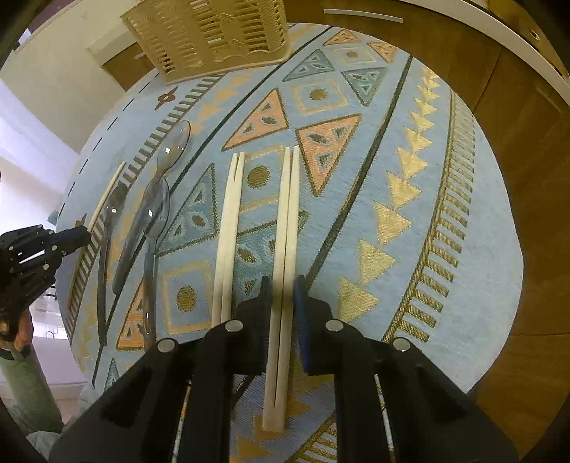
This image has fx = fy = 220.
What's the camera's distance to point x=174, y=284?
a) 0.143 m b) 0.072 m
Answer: a
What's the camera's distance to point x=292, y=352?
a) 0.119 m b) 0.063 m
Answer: a
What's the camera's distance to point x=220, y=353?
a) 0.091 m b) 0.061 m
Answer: b
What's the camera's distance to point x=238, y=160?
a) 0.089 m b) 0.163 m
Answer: b
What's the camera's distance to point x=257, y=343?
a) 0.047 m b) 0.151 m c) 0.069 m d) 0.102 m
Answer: c
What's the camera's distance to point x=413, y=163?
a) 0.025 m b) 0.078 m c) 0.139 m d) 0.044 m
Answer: c
